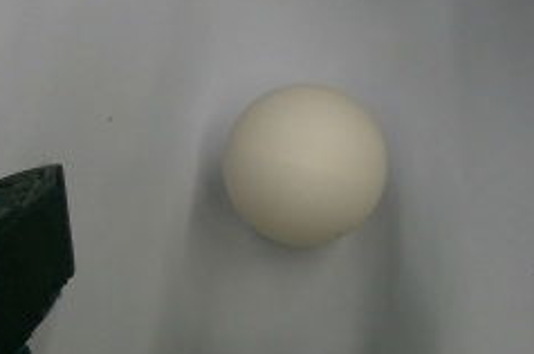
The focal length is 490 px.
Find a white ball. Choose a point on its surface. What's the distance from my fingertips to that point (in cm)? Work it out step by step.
Where the fingertips would meet: at (306, 182), depth ≈ 11.4 cm
White ball: at (306, 155), depth ≈ 10.7 cm
Forward = object depth - fingertip depth = 10.7 - 11.4 = -0.7 cm
Right of the fingertips ≈ -0.1 cm
Down from the fingertips ≈ -0.6 cm
Distance = sqrt(forward^2 + right^2 + down^2) = sqrt((-0.7)^2 + (-0.1)^2 + (-0.6)^2) = 0.9 cm
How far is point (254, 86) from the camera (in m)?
0.158
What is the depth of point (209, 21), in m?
0.168
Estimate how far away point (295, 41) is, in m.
0.165
